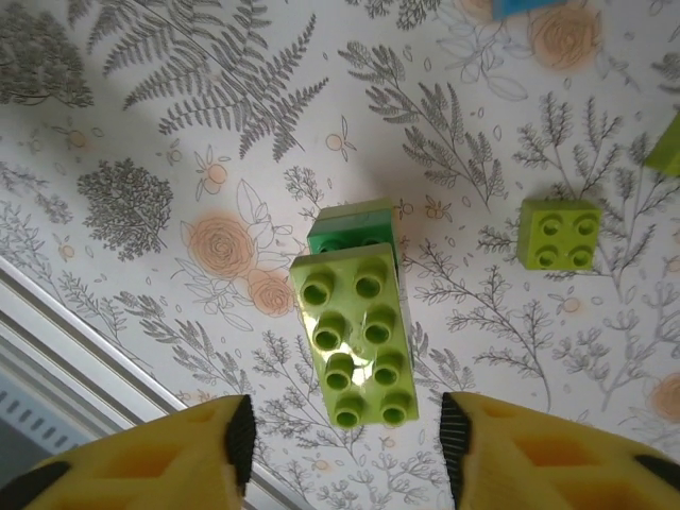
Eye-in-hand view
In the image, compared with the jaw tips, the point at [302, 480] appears lower.
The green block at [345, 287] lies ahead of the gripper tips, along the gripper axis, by 4 centimeters.
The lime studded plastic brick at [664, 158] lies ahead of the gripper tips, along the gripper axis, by 12 centimeters.
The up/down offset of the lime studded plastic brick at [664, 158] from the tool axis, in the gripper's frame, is 3 centimeters up.
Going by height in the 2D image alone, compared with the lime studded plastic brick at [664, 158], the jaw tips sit lower.
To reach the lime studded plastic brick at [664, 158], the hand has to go right.
